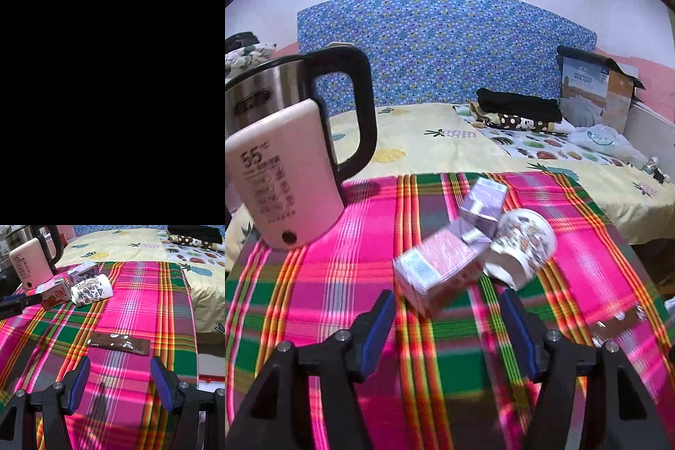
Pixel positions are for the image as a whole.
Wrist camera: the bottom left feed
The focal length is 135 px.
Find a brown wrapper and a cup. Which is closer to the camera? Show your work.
Brown wrapper: at (119, 344), depth ~ 19.1 cm
Cup: at (91, 290), depth ~ 26.2 cm
Comparison: 19.1 < 26.2
Closer to the camera: brown wrapper
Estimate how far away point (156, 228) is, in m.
0.999
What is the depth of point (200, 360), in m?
0.639
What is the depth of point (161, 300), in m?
0.251
